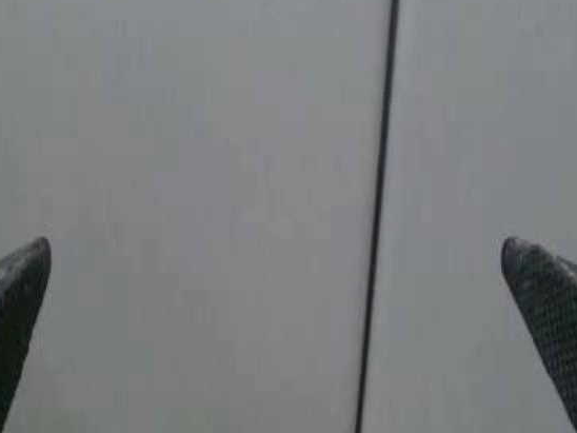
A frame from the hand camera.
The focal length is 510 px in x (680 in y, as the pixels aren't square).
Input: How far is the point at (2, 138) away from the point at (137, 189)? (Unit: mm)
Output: 133 mm
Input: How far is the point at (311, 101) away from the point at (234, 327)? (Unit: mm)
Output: 175 mm
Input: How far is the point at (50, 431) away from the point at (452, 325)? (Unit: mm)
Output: 414 mm
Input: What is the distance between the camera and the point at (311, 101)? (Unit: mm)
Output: 464 mm
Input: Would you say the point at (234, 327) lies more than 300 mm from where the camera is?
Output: Yes
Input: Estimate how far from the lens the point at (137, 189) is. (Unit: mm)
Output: 473 mm
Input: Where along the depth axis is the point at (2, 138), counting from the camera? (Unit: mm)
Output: 462 mm
